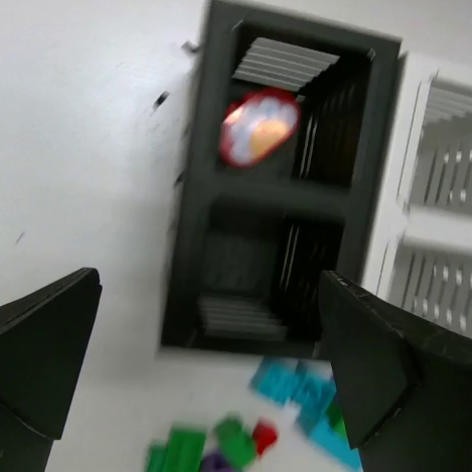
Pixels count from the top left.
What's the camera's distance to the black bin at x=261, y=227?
32.6 cm.
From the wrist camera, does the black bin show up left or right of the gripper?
Right.
